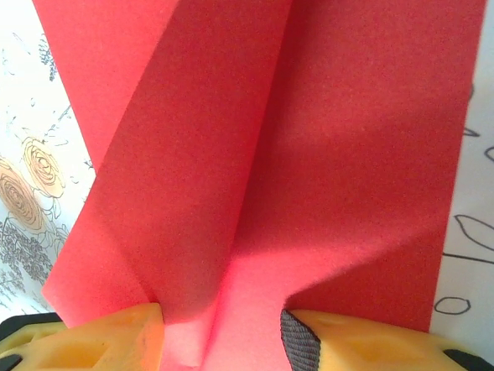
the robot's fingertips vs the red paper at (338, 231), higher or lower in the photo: Lower.
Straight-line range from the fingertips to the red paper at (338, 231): 4.2 centimetres.
